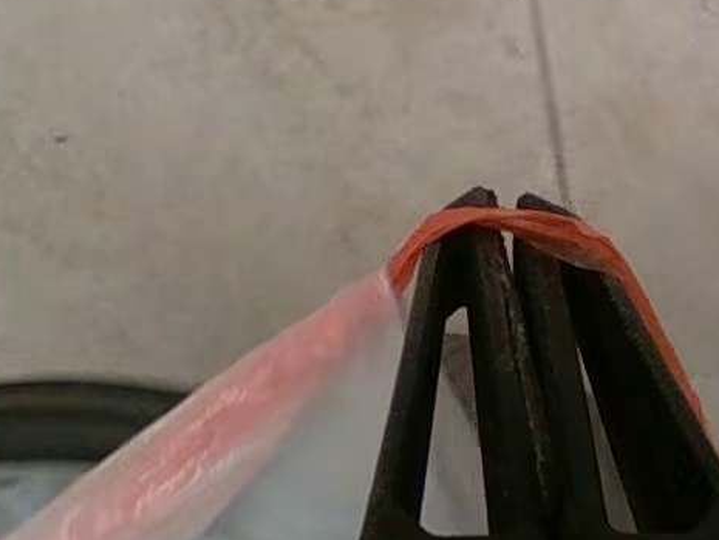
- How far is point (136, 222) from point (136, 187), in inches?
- Somewhere around 0.6in.
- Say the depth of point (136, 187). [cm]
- 46.5cm from the camera.
